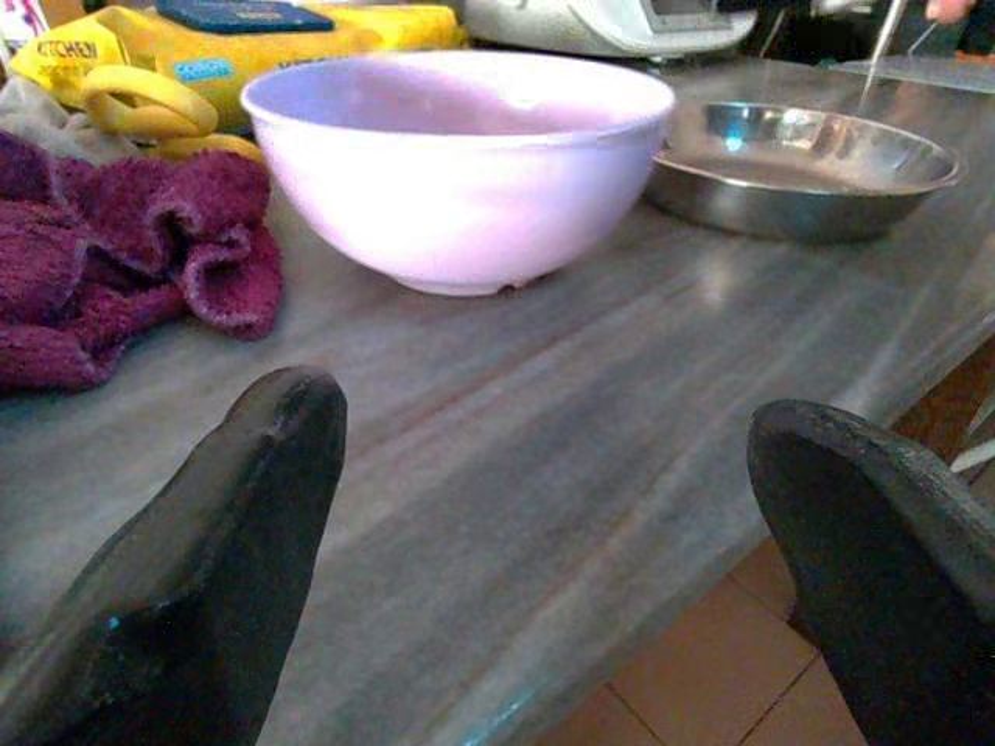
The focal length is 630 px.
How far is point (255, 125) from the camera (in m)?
0.177
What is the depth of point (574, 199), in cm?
17.5
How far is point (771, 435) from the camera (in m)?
0.094
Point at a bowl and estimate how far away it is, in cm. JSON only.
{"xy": [464, 171], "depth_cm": 15.8}
